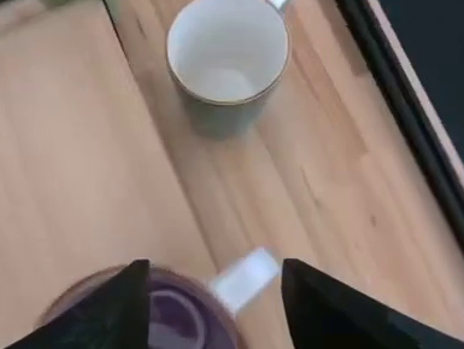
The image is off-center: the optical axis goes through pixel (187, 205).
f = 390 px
> Assuming camera axes x right, y down, z forward, what's the position vector of the white mug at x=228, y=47 with respect to the gripper fingertips, in centimetres?
(2.4, -13.8, 18.6)
